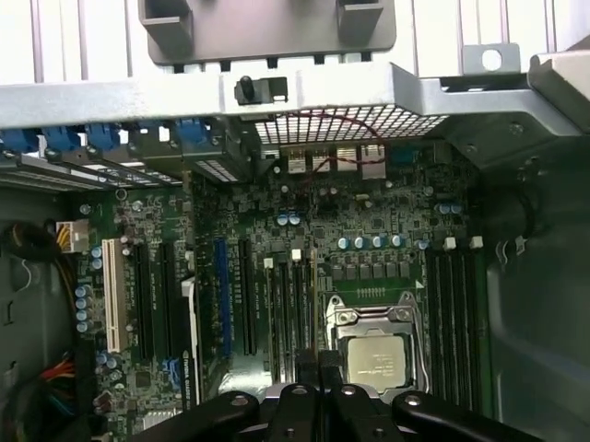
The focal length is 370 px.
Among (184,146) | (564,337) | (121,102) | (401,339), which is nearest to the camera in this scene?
(121,102)

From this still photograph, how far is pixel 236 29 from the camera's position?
0.302 metres

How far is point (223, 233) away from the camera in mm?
288

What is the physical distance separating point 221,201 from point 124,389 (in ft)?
0.551

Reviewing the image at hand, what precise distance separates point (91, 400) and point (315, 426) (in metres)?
0.256

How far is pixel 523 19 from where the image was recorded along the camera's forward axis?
1.004 feet

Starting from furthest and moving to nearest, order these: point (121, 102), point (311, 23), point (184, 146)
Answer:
point (311, 23) > point (184, 146) > point (121, 102)

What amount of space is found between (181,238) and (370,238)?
148 mm

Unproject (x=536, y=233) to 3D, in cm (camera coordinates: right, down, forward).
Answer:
(15.3, 0.4, 22.7)

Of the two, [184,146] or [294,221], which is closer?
[184,146]

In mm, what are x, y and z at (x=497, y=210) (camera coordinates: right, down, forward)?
(150, -12, 267)

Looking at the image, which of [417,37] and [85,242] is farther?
[417,37]

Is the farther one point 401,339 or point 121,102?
point 401,339

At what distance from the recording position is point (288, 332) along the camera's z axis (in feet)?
0.932

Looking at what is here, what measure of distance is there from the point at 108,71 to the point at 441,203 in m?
0.297

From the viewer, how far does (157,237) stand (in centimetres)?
28.7

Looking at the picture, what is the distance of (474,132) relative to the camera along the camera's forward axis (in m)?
0.210

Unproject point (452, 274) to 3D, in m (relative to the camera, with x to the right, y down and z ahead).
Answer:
(0.124, 0.038, 0.284)

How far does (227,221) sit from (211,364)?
0.107 metres

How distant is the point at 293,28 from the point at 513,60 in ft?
0.655

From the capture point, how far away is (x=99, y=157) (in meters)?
0.179

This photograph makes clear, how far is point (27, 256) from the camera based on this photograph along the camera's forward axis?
0.753 feet

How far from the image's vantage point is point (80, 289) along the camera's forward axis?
278 millimetres
